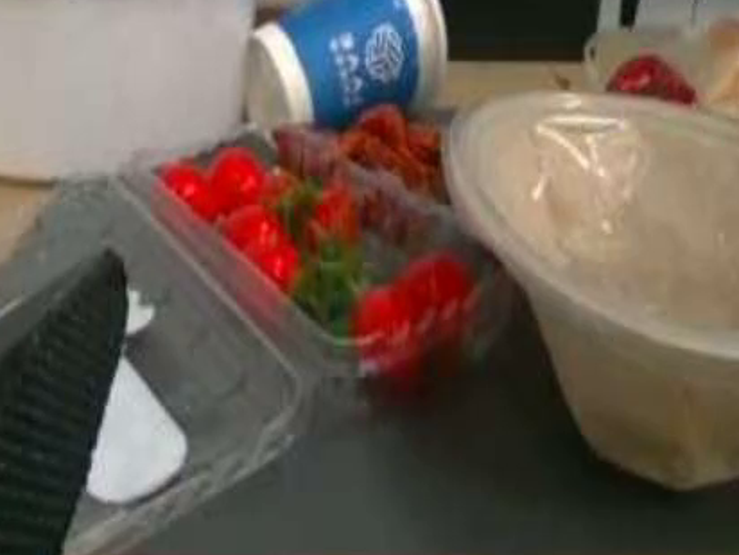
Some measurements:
**Question:** Estimate the camera's range to point (660, 149). Give it in centimetres. Tell me briefly.
**Answer:** 37.3 centimetres or so.

**Question:** camera distance: point (628, 363) less than point (158, 8)?
**Answer:** yes

**Question:** Say the depth of point (411, 40). Give it in centimetres. Answer in a sentence.
**Answer:** That's 53.8 centimetres.

**Question:** How far away does point (345, 536) sit from the point where this was shot (centimetres)? Answer in a sentence.
**Answer:** That's 26.5 centimetres.

